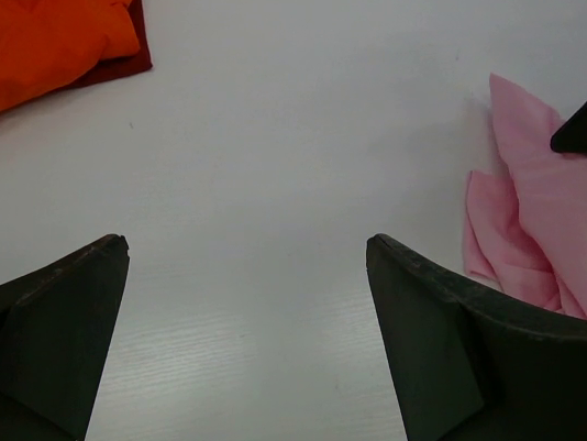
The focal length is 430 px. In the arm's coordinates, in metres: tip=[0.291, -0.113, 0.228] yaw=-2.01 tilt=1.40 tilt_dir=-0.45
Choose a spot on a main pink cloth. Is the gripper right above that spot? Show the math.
Main pink cloth: at (539, 223)
Spot straight below the gripper: (244, 348)
Offset right in the image ≈ 0.241 m
Offset up in the image ≈ 0.091 m
Image right, in the arm's axes = (cos(yaw), sin(yaw)) = (cos(-2.01), sin(-2.01)) = (-0.425, -0.905)
Image up, in the arm's axes = (-sin(yaw), cos(yaw)) = (0.905, -0.425)
Move = offset right × image right + offset up × image up = 0.241 × (-0.425, -0.905) + 0.091 × (0.905, -0.425) = (-0.020, -0.257) m
Goal = tip + move = (0.291, -0.113) + (-0.020, -0.257) = (0.271, -0.370) m
Distance to move = √((-0.020)² + (-0.257)²) = 0.258 m
Lined up (within 0.02 m)? 0.258 ≥ 0.02, so no
